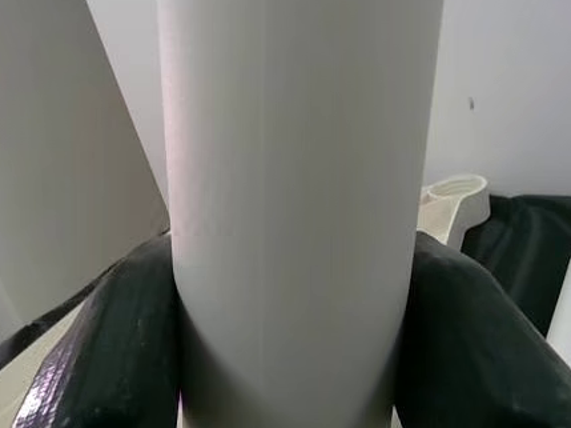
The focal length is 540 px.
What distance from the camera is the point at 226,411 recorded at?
0.233ft

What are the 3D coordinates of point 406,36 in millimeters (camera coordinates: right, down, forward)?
(14, -20, 62)

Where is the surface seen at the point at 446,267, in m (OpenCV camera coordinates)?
(0.022, 0.007, 0.075)

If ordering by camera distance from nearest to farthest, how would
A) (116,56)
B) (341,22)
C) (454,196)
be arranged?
(341,22) < (454,196) < (116,56)

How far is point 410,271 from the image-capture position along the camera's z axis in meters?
0.074

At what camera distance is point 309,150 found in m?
0.061

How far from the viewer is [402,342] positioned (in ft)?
0.252

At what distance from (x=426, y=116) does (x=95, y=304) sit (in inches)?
1.89

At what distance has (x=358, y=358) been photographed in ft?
0.227

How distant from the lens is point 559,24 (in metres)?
0.467

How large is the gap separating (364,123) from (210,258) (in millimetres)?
24

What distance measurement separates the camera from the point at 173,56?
2.55 inches

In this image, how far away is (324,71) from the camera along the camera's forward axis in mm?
59

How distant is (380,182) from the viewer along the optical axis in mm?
64

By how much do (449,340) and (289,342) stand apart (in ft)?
0.063

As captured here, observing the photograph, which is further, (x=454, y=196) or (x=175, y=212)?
(x=454, y=196)

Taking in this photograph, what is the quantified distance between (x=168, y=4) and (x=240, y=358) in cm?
4.5

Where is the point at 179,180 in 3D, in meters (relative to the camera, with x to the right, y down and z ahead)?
(-0.014, -0.004, 0.068)

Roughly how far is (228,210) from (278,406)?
0.086 ft

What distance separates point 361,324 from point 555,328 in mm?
303

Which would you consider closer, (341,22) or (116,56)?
(341,22)

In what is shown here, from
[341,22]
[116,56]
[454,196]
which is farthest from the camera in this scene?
[116,56]
